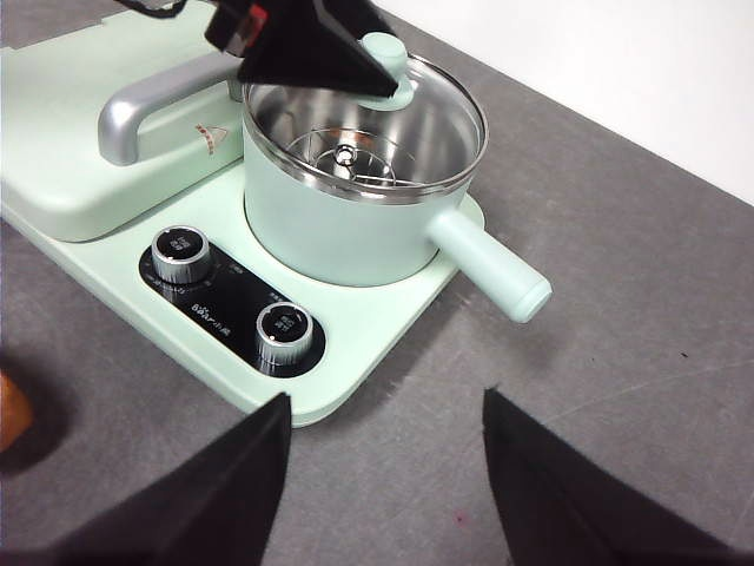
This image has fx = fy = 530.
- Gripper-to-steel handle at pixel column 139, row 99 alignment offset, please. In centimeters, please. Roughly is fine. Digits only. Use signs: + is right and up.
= [-15, 6]
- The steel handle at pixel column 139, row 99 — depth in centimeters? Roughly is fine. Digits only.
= 33
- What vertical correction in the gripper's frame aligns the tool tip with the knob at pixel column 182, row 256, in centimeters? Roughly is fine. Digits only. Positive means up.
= -3
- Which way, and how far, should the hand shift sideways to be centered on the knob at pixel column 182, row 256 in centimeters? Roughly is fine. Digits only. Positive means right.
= -13
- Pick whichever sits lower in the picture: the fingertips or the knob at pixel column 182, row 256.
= the fingertips
